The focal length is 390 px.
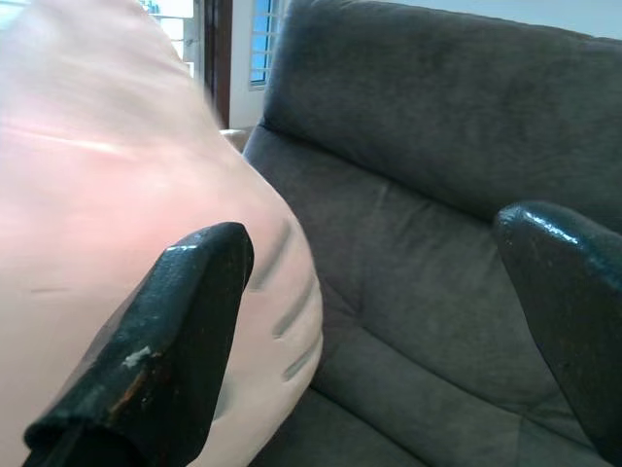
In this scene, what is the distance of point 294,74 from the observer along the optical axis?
1.826ft

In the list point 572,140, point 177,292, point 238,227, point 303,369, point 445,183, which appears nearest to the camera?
point 177,292

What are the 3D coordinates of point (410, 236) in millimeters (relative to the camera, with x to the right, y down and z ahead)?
(129, 12, 492)

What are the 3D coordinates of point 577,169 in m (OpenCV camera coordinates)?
(0.267, -0.057, 0.384)

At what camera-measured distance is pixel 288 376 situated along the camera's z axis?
28.0 centimetres

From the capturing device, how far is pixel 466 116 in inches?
16.91

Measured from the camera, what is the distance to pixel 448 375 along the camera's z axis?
47.1 cm

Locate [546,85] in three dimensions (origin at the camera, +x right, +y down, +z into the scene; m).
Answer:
(0.242, -0.144, 0.394)

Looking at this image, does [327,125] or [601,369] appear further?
[327,125]

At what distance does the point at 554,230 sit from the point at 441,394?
460 mm

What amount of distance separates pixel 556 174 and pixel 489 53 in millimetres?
148

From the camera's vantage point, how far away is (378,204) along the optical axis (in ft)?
1.689

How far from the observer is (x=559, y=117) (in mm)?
388

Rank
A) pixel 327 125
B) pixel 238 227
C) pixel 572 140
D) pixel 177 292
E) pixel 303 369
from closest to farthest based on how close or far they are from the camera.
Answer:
pixel 177 292 → pixel 238 227 → pixel 303 369 → pixel 572 140 → pixel 327 125

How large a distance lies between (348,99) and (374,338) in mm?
313

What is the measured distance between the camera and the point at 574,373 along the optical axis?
73mm

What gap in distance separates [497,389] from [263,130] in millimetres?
489

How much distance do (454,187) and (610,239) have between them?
41.0 centimetres

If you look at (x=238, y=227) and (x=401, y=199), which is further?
(x=401, y=199)

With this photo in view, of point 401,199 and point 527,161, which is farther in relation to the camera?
point 401,199

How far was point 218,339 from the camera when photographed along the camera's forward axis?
0.247ft

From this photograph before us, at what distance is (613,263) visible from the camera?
0.064m

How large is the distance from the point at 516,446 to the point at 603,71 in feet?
1.339
